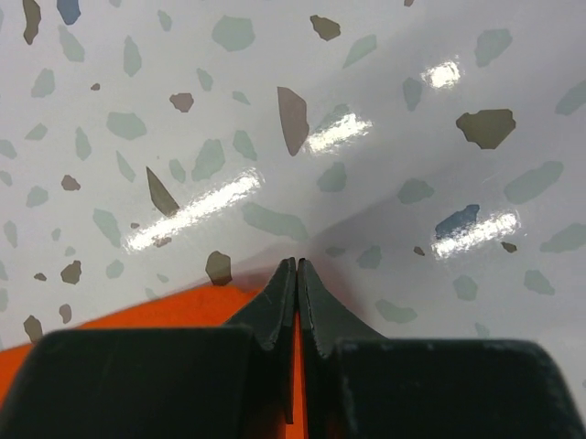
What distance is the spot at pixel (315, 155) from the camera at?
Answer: 15.0 centimetres.
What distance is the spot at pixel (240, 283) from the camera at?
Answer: 17.7 centimetres.
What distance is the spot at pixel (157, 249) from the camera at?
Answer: 18.2 centimetres.
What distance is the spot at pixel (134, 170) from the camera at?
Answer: 17.2 centimetres.
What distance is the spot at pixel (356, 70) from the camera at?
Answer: 13.7 centimetres.
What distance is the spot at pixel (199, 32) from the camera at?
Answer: 14.7 centimetres.
